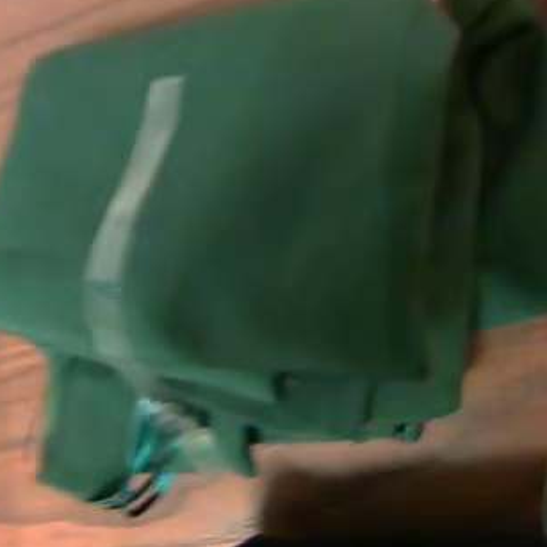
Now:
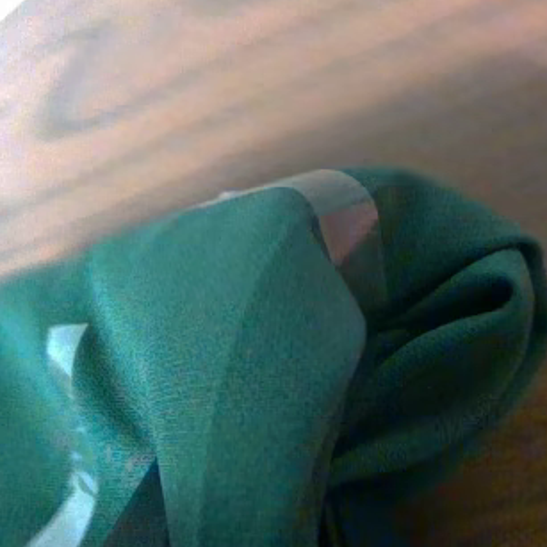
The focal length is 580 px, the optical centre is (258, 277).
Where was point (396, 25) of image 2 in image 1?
out of view
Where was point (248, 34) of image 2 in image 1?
out of view
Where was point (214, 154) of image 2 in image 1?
[179, 4]
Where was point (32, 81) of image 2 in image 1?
out of view
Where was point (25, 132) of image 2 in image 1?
out of view
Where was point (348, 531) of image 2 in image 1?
on the gripper
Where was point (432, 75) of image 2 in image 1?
out of view
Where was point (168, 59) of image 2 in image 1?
out of view
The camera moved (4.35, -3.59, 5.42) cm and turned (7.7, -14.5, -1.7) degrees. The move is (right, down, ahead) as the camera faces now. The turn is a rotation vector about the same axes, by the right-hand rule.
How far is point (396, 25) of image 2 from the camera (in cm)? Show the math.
Same point in image 1: out of view, so can't triangulate
Estimated depth ~ 14.7 cm
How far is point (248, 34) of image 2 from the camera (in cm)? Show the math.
Same point in image 1: out of view, so can't triangulate
Estimated depth ~ 17.9 cm
